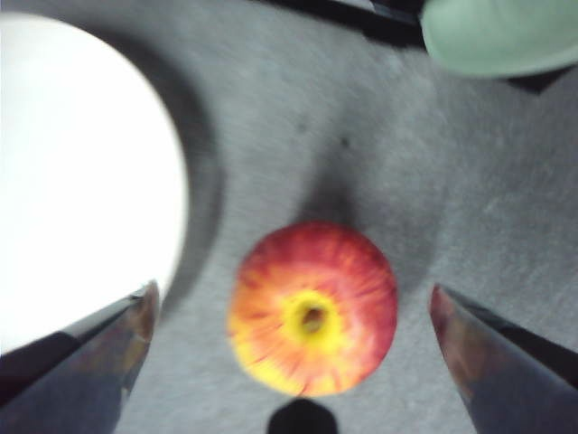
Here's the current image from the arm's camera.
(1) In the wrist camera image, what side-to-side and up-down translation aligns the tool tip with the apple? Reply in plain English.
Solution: 6 millimetres right and 20 millimetres down to line up with the apple.
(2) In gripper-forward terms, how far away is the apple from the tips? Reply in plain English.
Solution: Looks like 14 millimetres.
